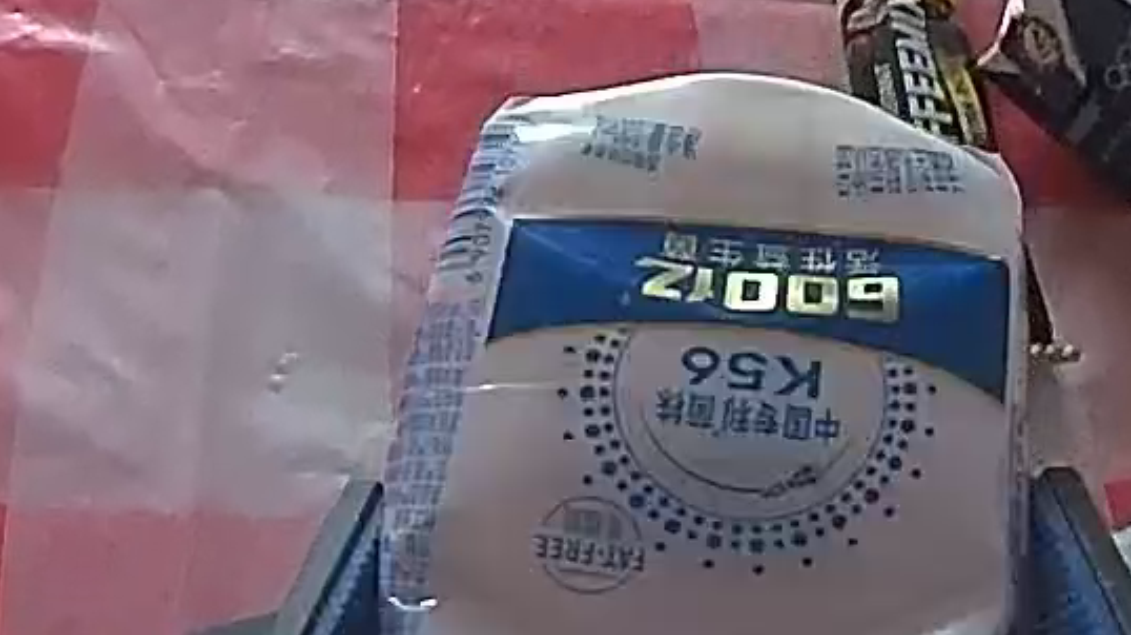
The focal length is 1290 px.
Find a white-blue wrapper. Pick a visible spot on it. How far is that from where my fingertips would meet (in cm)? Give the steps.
Where the fingertips would meet: at (711, 515), depth ≈ 13.1 cm
White-blue wrapper: at (703, 547), depth ≈ 10.3 cm
Forward = object depth − fingertip depth = 10.3 − 13.1 = -2.8 cm
Right of the fingertips ≈ -0.1 cm
Down from the fingertips ≈ -0.4 cm
Distance = √(forward² + right² + down²) = √((-2.8)² + (-0.1)² + (-0.4)²) = 2.8 cm
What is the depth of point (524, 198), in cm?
12.0
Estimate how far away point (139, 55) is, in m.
0.214
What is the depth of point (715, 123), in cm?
12.5
